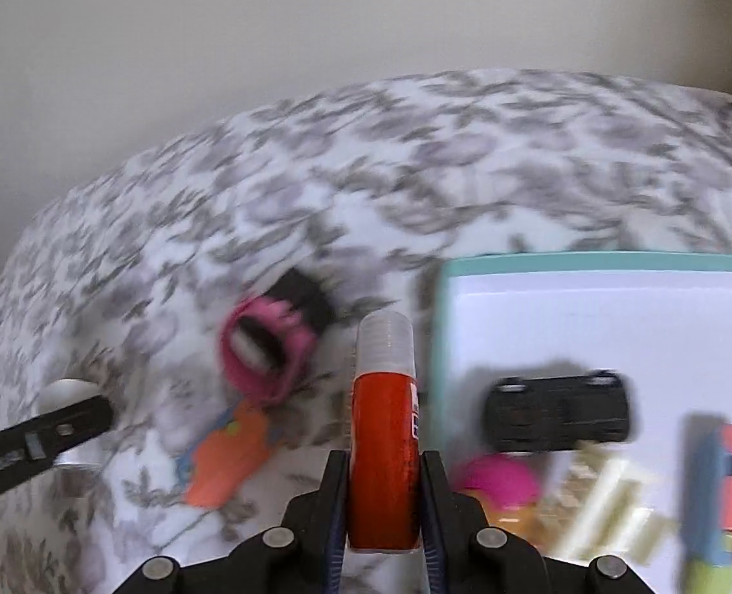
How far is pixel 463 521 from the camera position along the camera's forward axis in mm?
77

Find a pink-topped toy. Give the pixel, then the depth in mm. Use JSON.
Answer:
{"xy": [495, 485], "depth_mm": 135}

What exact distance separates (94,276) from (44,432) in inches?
13.92

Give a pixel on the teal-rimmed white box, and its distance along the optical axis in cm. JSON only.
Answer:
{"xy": [631, 265], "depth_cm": 18.9}

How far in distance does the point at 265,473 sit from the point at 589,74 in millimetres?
487

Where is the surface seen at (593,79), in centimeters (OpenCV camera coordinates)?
(23.8, -24.8, 33.5)

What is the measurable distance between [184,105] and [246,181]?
0.25 metres

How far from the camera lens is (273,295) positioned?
0.22 m

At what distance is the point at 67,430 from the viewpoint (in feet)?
0.42

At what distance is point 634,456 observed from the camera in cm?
15.2

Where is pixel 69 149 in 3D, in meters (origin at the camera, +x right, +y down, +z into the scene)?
(-0.540, -0.297, 0.549)

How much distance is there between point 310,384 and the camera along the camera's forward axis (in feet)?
0.75

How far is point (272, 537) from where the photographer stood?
0.229 feet

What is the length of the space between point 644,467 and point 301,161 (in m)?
0.36

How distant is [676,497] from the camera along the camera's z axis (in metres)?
0.13

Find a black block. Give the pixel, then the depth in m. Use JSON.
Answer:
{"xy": [268, 352], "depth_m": 0.211}

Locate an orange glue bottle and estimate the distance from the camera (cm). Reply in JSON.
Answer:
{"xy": [383, 446], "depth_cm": 10.4}

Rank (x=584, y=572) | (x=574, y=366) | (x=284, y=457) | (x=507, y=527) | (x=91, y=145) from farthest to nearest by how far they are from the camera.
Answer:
(x=91, y=145) → (x=284, y=457) → (x=574, y=366) → (x=507, y=527) → (x=584, y=572)

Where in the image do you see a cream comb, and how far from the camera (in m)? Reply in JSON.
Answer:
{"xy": [605, 517], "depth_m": 0.115}

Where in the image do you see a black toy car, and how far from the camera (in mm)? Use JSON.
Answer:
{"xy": [560, 410], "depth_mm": 155}

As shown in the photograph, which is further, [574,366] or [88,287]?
[88,287]

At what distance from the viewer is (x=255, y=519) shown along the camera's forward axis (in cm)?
19.2

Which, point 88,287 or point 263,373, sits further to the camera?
point 88,287
